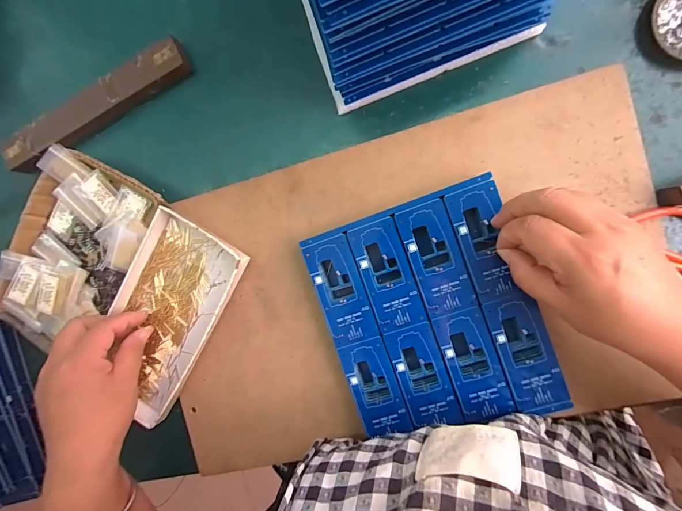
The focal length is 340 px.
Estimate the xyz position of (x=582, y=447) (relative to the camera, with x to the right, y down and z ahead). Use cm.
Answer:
(18.2, 14.5, 25.6)

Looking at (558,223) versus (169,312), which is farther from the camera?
(169,312)

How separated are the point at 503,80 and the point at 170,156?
30.7 centimetres

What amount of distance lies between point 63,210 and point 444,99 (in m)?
0.367

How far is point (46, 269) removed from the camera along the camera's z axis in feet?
1.063

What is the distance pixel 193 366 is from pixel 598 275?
0.329 metres

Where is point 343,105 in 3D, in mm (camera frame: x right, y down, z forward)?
(2, -127, 286)

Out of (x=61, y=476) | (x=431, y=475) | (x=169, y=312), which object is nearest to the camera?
(x=431, y=475)

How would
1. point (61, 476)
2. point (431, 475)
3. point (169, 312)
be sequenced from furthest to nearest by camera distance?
1. point (169, 312)
2. point (61, 476)
3. point (431, 475)

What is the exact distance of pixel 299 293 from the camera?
1.015 ft

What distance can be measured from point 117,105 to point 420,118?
28.0 centimetres

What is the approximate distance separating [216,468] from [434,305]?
0.860 feet

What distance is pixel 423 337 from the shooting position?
10.86 inches

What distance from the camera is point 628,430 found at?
1.083 ft

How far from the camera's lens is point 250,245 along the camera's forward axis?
0.311m

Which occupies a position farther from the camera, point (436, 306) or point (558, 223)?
point (436, 306)

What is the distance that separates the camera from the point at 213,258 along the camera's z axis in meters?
0.313

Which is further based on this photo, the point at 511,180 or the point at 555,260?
the point at 511,180

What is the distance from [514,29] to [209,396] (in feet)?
1.327

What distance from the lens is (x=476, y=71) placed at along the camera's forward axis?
277 mm

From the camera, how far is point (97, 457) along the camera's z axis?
25.3 centimetres

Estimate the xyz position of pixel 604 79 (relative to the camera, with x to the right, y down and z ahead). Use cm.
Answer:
(20.2, -13.5, 26.0)

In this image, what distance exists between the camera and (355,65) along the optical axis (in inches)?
9.44
